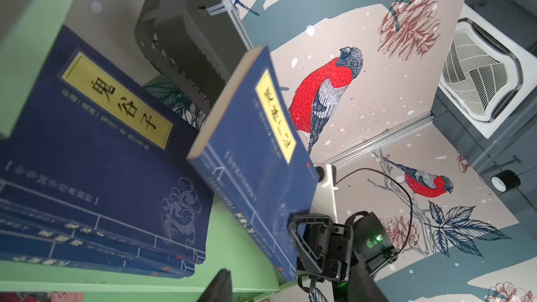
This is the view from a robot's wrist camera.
Can you see if the yellow label at (85,76) is left of the fingertips?
yep
Could you tell me how far to the left or right the angled navy book at (249,157) is from the fingers, in mm? Positive means left.
31
how far do the fingers have to go forward to get to the angled navy book at (249,157)
(in mm)
92
Vertical misalignment, gripper frame, to the yellow label at (85,76): how much and which way, in mm? Count up as positive.
54
Along the gripper's pointing direction, how far is the fingertip plane from the yellow label at (85,76), in mm?
115
